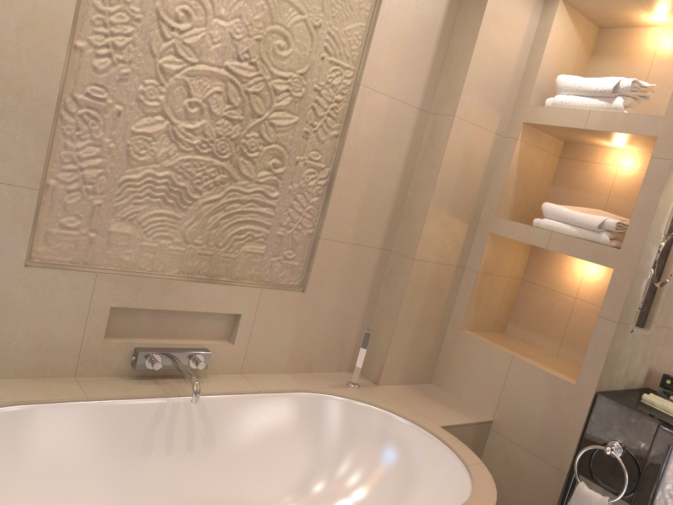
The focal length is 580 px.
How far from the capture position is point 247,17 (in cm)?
200

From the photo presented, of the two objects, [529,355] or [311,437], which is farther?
[529,355]

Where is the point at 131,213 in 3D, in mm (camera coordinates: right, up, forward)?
(-680, 130, 1931)

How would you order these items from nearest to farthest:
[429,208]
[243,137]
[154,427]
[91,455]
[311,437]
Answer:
[91,455], [154,427], [243,137], [311,437], [429,208]

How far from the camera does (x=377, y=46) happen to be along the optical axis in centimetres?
233

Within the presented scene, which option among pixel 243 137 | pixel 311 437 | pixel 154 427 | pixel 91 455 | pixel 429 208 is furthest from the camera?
pixel 429 208

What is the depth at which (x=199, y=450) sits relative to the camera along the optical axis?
205 cm

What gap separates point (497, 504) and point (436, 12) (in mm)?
2132

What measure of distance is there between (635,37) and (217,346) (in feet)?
7.64

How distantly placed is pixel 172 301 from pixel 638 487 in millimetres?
1785

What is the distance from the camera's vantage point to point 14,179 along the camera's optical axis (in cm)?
168

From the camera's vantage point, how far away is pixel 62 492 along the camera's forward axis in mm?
1748

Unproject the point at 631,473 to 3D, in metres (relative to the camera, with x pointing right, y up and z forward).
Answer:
(1.08, -0.81, 2.14)

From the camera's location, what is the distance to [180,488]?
1978 mm

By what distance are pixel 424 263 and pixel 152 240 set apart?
120cm

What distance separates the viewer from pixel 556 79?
2.62m

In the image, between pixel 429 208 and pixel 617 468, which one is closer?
pixel 617 468

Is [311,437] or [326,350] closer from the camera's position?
[311,437]

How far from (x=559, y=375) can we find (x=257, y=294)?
1292 millimetres

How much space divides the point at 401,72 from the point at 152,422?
1.67m

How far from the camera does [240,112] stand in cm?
208

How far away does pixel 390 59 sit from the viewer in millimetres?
2392

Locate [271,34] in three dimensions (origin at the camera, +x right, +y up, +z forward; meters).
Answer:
(-0.23, 0.78, 2.07)
